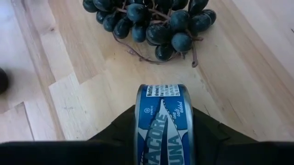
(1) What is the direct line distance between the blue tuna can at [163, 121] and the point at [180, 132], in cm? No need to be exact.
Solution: 1 centimetre
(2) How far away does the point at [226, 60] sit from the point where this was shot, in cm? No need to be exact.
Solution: 15 centimetres
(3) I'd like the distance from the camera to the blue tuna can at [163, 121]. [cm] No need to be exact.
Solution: 8 centimetres
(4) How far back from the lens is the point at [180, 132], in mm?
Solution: 76 millimetres
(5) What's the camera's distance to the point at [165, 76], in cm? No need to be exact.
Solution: 17 centimetres
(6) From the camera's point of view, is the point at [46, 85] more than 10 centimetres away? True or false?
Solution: true
